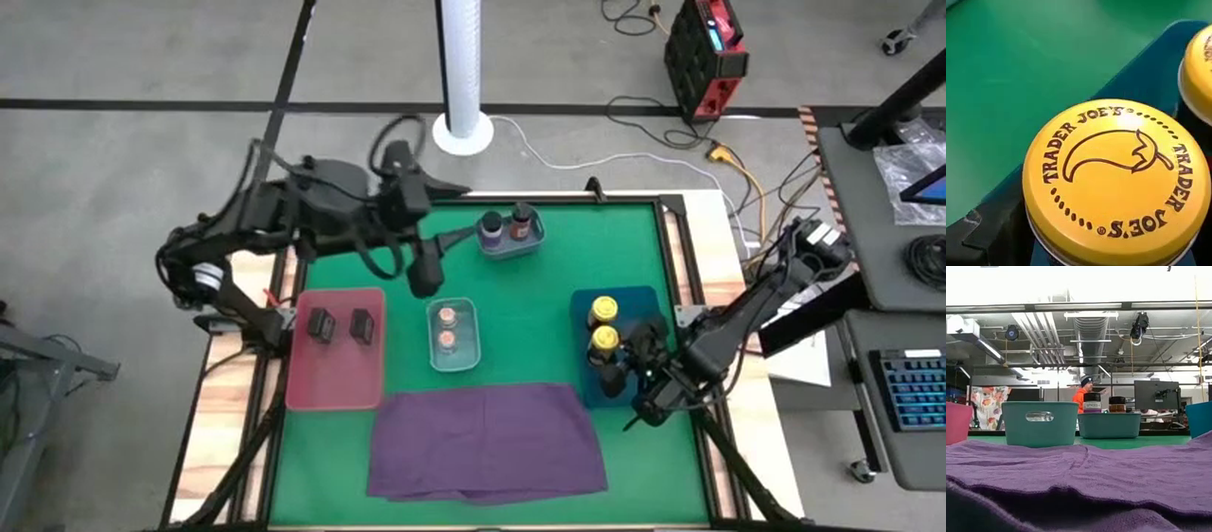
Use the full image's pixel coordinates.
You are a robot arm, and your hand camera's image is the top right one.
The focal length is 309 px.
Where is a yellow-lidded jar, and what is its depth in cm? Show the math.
Pixel: (1115, 186)
Opposite edges: (1026, 152), (1201, 227)
Span in pixels = √((1201 − 1026)² + (227 − 152)²) = 190 px
Actual span ≈ 4.8 cm
Distance = focal length × actual span / span in pixels = 309 × 4.8 / 190 = 7.8 cm
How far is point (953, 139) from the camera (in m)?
0.228
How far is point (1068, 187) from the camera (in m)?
0.075
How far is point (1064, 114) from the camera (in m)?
0.091
